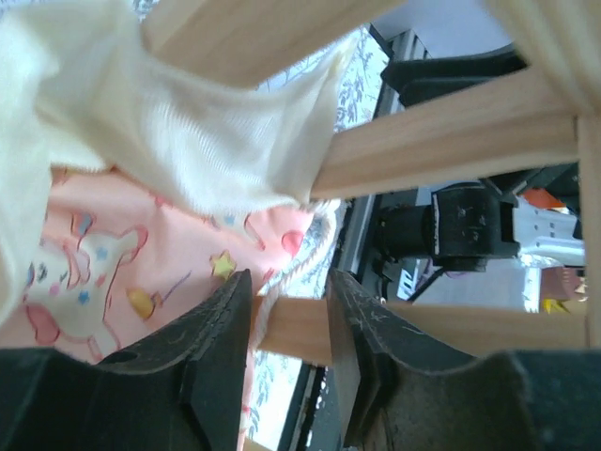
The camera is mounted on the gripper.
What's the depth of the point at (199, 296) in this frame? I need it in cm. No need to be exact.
14 cm

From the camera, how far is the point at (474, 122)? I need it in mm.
126 mm

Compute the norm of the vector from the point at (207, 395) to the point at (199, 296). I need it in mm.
74 mm

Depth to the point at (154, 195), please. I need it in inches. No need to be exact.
6 in

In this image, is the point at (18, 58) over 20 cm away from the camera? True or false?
false

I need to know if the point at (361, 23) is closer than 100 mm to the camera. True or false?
true

